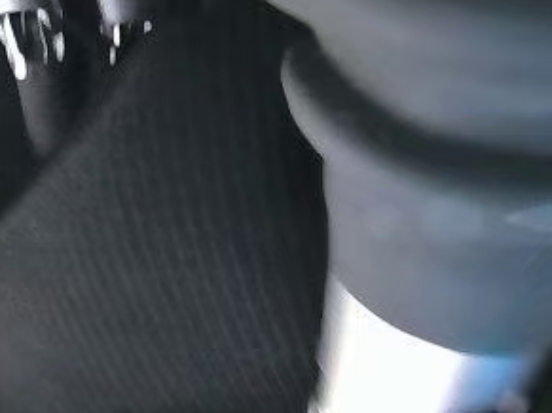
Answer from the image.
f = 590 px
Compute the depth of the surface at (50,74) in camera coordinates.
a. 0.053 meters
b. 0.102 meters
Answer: b. 0.102 meters
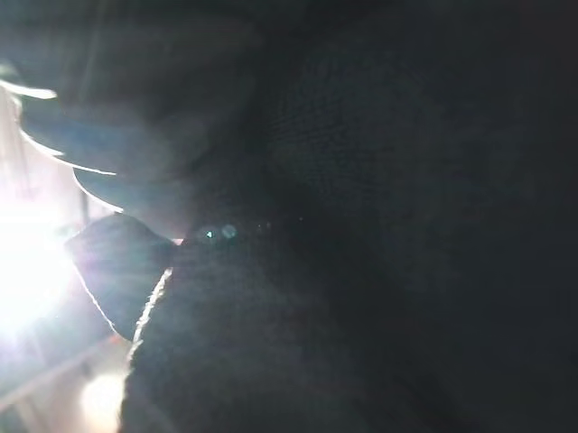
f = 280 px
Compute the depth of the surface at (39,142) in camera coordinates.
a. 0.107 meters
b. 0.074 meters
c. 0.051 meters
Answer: b. 0.074 meters
